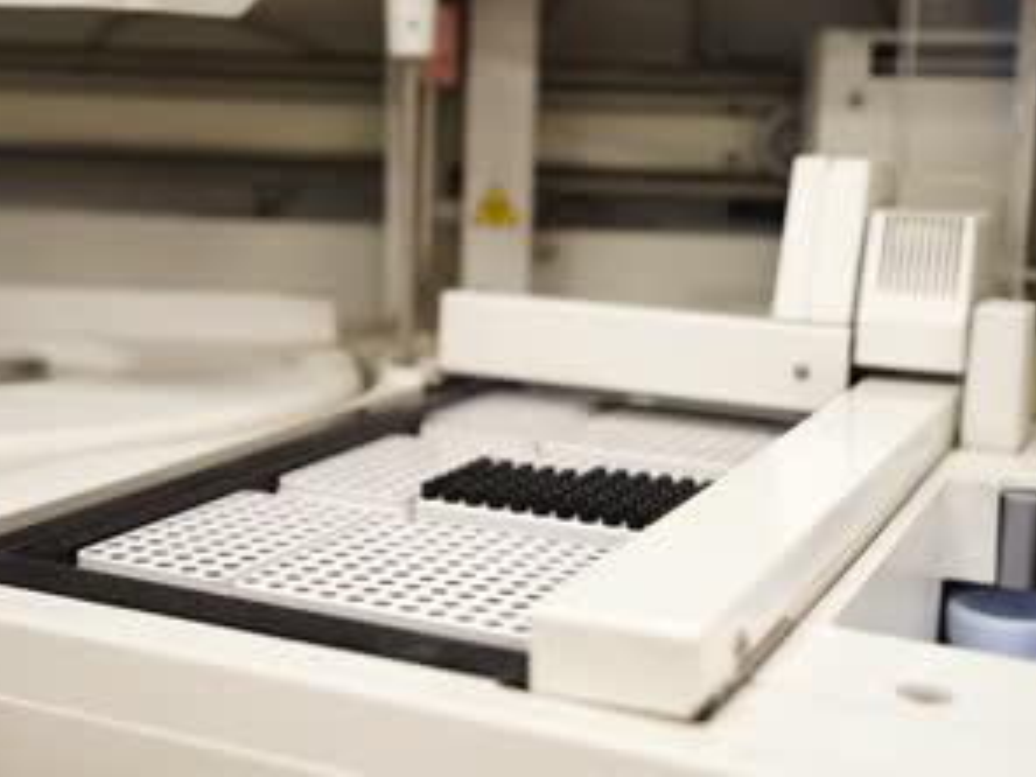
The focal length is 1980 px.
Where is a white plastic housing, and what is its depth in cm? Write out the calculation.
Position in the image: (740, 558)
Edges: (554, 694), (953, 390)
Apparent size = sqrt((953 - 554)^2 + (694 - 390)^2) = 502 px
Actual size ≈ 23.8 cm
Distance from the camera = focal length * actual size / apparent size = 1980 * 23.8 / 502 = 93.9 cm
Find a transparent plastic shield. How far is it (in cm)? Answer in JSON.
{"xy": [985, 99], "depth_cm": 143.0}
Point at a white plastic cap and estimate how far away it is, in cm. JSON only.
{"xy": [411, 8], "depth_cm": 141.3}
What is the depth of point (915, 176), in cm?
146.0
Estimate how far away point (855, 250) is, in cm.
131.7
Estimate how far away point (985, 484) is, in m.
1.200
